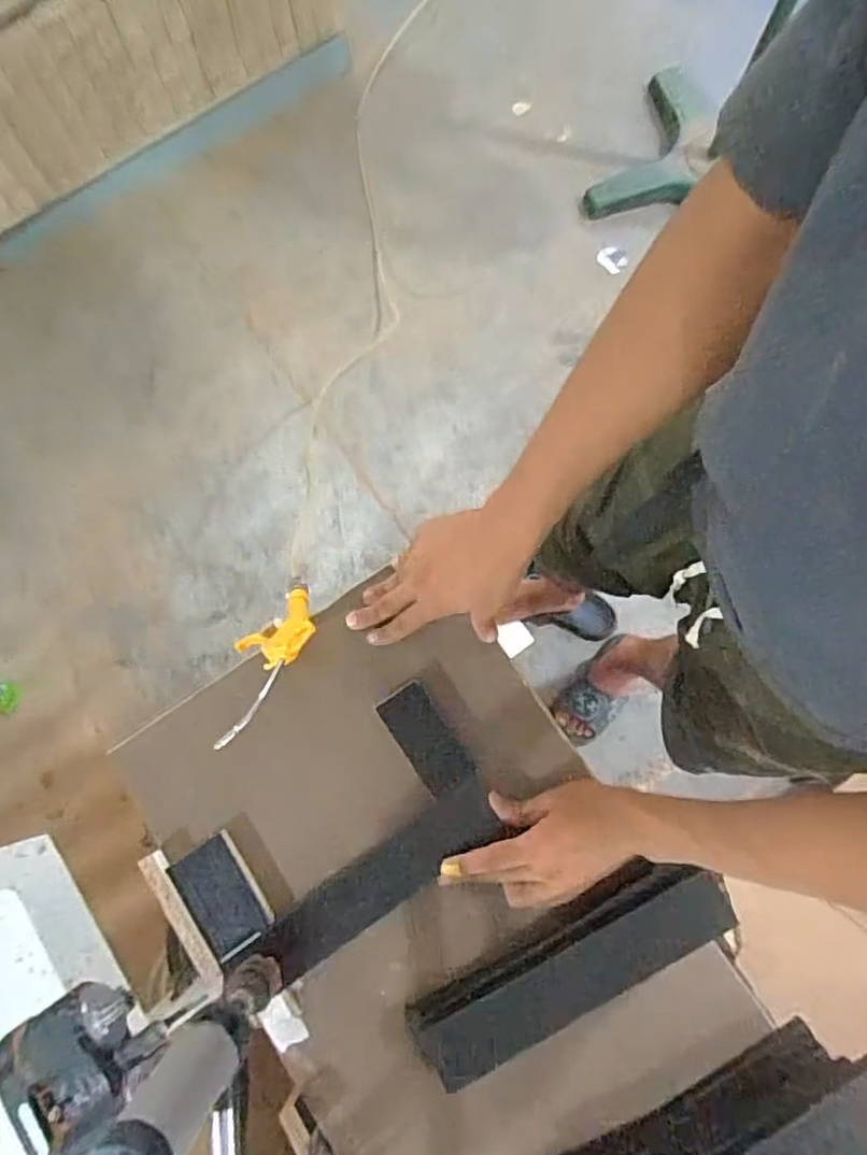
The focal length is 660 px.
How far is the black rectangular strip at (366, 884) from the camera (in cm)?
62.3
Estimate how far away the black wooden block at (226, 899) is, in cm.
62.2
